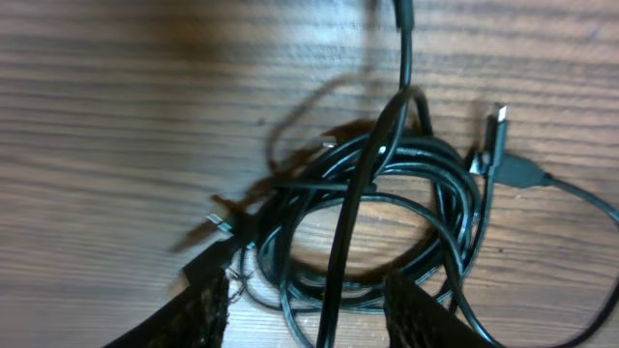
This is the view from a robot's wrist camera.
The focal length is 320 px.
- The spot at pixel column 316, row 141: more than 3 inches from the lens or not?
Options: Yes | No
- Yes
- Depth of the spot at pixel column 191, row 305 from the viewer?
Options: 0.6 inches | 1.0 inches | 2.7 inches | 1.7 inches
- 2.7 inches
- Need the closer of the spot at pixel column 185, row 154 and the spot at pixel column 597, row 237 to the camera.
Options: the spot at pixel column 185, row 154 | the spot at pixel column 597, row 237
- the spot at pixel column 185, row 154
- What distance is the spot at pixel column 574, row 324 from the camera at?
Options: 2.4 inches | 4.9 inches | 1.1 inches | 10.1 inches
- 10.1 inches
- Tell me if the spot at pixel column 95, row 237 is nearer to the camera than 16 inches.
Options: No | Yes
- Yes
